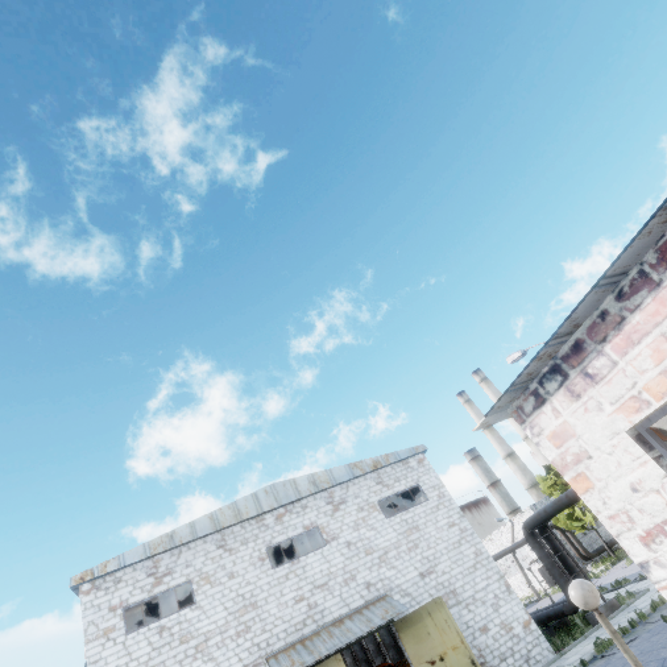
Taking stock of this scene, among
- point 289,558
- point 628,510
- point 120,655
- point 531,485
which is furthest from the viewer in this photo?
point 531,485

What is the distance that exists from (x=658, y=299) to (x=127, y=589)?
2146cm

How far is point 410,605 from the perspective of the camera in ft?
63.1

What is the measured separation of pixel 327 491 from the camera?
22360 millimetres

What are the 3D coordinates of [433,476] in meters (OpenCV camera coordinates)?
(5.70, 8.37, 24.31)

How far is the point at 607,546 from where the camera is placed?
41.2 m

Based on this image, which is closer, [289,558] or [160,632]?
[160,632]

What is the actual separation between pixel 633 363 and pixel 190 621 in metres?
20.2

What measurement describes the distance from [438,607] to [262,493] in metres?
9.52

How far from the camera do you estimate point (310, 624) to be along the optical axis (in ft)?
58.6

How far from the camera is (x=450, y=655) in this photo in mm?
16968

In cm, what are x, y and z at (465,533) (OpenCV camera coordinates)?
(701, 1073, 2230)

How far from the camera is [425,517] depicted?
2245 centimetres

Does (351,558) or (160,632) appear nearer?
(160,632)

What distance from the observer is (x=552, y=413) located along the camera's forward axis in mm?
3586

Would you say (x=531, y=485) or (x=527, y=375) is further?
(x=531, y=485)

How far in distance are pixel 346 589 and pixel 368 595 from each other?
3.54 ft

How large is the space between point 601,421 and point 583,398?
0.66ft

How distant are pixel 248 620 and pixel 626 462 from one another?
63.3 feet

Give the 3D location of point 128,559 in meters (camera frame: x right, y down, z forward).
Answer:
(-9.15, 10.11, 17.86)

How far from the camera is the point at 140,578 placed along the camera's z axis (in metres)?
17.7

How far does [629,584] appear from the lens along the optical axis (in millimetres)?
25632

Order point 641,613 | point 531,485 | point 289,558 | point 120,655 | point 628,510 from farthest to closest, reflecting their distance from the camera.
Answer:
point 531,485 > point 289,558 > point 641,613 > point 120,655 > point 628,510
